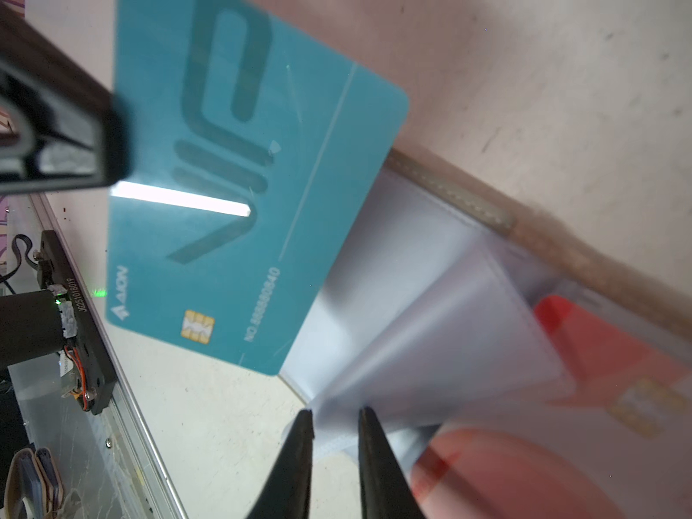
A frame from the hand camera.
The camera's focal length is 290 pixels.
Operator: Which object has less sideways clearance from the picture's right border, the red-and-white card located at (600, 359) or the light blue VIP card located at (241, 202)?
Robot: The red-and-white card.
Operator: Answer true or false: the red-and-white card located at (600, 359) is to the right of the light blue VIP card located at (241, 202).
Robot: True.
